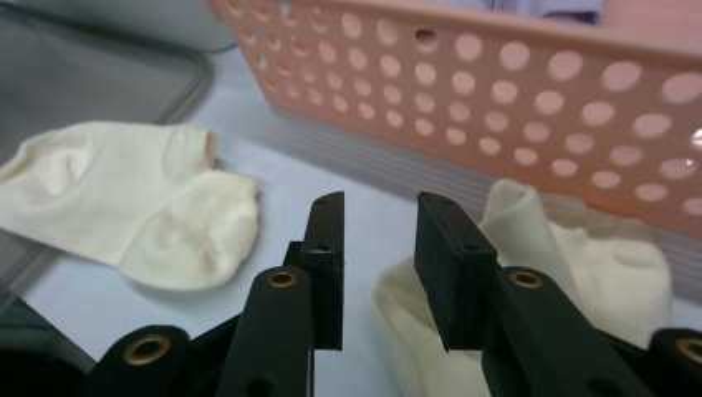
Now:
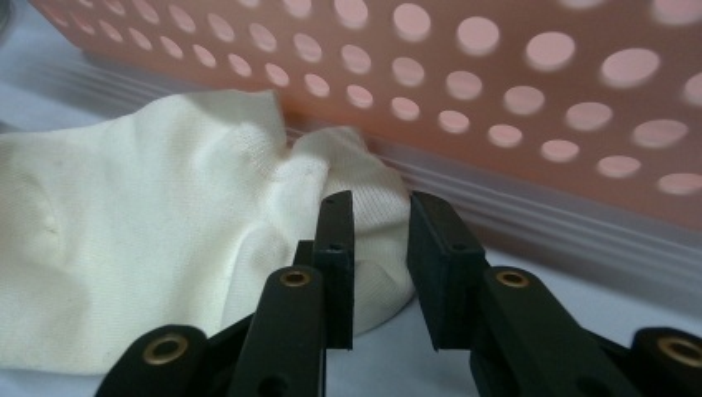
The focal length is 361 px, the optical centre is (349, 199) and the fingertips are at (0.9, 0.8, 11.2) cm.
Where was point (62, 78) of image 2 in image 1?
[261, 128]
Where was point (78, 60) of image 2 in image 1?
[269, 114]
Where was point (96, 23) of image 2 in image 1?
[304, 91]
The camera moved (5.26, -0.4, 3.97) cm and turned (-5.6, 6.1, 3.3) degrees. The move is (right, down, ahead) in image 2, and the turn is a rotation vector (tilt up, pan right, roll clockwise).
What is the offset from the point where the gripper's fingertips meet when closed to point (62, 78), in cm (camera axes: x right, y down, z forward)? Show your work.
Same point in image 1: (261, 128)
Lens distortion: small
With the camera's turn undone = (261, 128) rotated by (5.6, -6.1, -3.3) degrees = (211, 94)
Disparity in x = 211 − 62 = 149 px
Pixels from centre = 211 − 349 = -138 px
Depth = (focal length × move right − pixels from centre × move ahead) ÷ disparity = (361 × 5.26 − (-138) × 3.97) ÷ 149 = (1898.86 − (-547.86)) ÷ 149 = 2446.72 ÷ 149 = 16.4 cm
Right of the camera ≈ -13.2 cm
Down from the camera ≈ -5.6 cm
Offset = (right, down, depth) − fingertips = (-13.2, -5.6, 16.4) − (0.9, 0.8, 11.2) = (-14.1, -6.4, 5.2) cm
If I closed now, would that point be between the fingertips? no
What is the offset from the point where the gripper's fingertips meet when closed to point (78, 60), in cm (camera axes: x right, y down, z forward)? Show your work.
Same point in image 1: (269, 114)
Lens distortion: small
With the camera's turn undone = (269, 114) rotated by (5.6, -6.1, -3.3) degrees = (218, 79)
Disparity in x = 218 − 78 = 140 px
Pixels from centre = 218 − 349 = -131 px
Depth = (focal length × move right − pixels from centre × move ahead) ÷ disparity = (361 × 5.26 − (-131) × 3.97) ÷ 140 = (1898.86 − (-520.07)) ÷ 140 = 2418.93 ÷ 140 = 17.3 cm
Right of the camera ≈ -13.1 cm
Down from the camera ≈ -6.8 cm
Offset = (right, down, depth) − fingertips = (-13.1, -6.8, 17.3) − (0.9, 0.8, 11.2) = (-14.0, -7.6, 6.1) cm
If I closed now, would that point be between the fingertips? no
